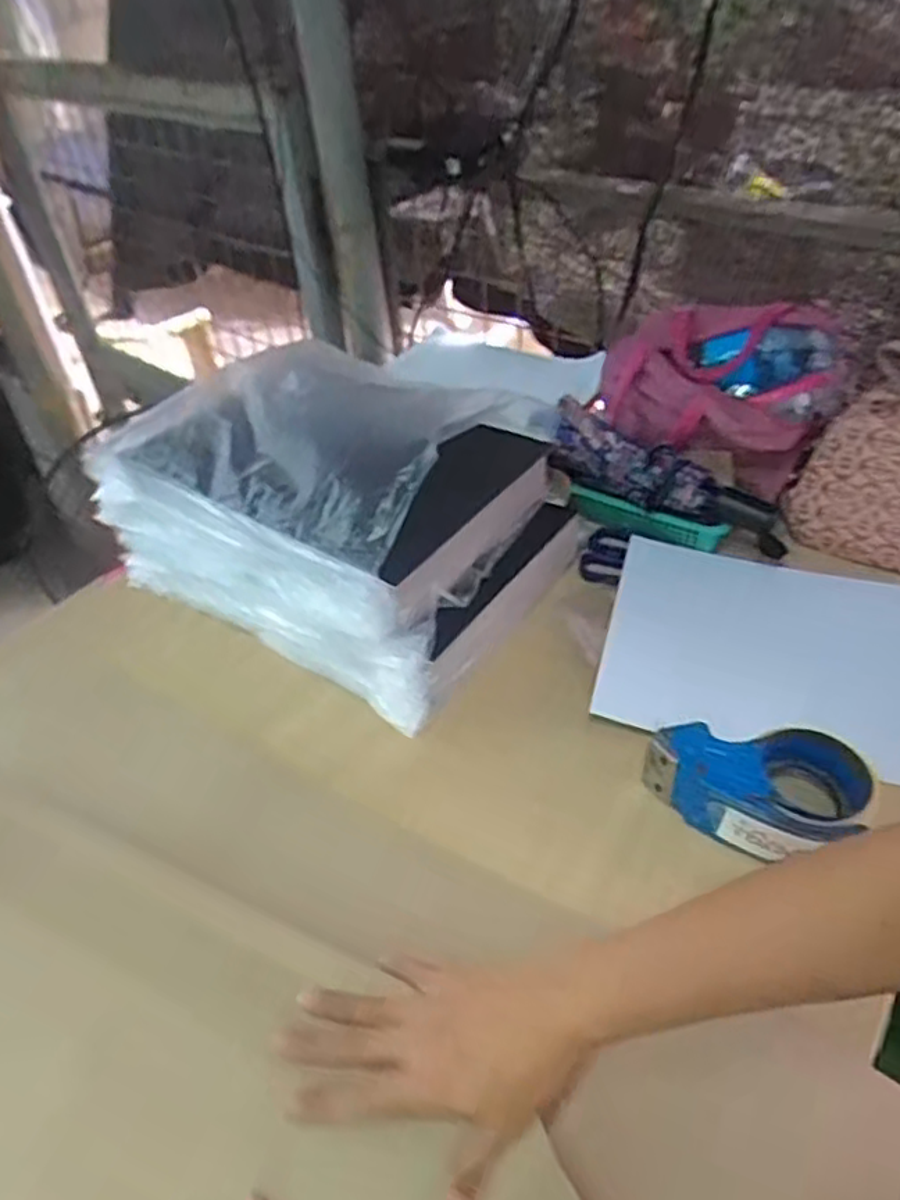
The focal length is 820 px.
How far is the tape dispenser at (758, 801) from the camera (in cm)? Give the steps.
Opposite edges: (643, 780), (875, 790)
Actual span ≈ 17.7 cm
Span in pixels = √((875 − 643)² + (790 − 780)²) = 232 px
Distance from the camera = focal length × actual span / span in pixels = 820 × 17.7 / 232 = 62.6 cm
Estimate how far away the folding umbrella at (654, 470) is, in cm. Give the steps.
Opposite edges: (555, 432), (787, 550)
Actual span ≈ 26.8 cm
Span in pixels = √((787 − 555)² + (550 − 432)²) = 260 px
Distance from the camera = focal length × actual span / span in pixels = 820 × 26.8 / 260 = 84.5 cm
